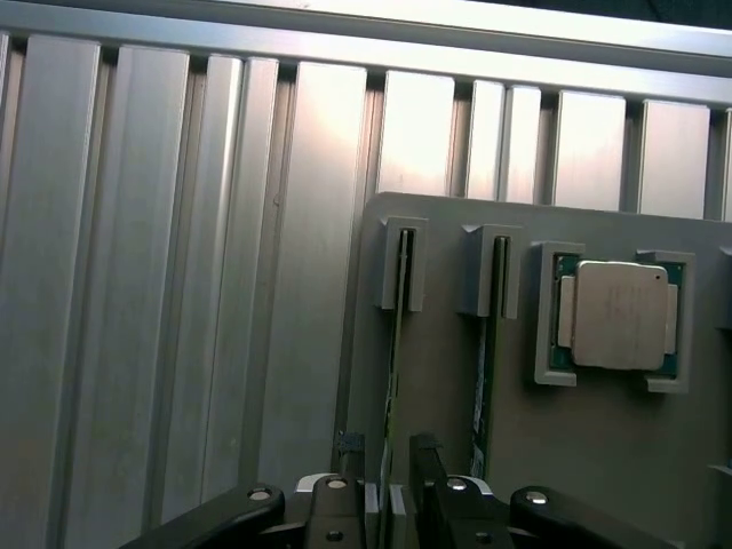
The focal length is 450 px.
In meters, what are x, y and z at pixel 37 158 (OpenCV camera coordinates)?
(-0.143, -0.053, 0.195)

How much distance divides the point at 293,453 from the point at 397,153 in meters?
0.138

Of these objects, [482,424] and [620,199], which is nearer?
[482,424]

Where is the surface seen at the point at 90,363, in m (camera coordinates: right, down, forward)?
(-0.118, 0.036, 0.192)

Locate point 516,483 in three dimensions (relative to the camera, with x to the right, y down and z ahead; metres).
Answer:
(0.064, 0.086, 0.189)

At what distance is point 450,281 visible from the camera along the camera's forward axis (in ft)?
0.631

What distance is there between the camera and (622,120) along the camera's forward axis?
20.5 cm

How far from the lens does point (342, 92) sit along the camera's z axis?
0.201m

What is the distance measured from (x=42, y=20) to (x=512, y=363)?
25.4 cm

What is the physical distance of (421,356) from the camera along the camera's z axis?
0.624 feet

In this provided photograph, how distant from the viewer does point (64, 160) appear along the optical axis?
0.640 ft

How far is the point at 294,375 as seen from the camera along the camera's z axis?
0.194m

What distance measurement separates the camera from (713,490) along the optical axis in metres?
0.193

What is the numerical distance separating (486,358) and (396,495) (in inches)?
2.44

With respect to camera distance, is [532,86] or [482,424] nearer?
[482,424]

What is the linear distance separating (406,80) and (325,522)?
18.1 cm

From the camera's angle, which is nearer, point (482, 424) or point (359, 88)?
point (482, 424)

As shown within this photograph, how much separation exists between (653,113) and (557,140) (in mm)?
47

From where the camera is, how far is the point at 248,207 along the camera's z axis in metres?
0.197

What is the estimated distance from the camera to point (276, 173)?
0.200 metres

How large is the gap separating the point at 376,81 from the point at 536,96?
7.3 cm
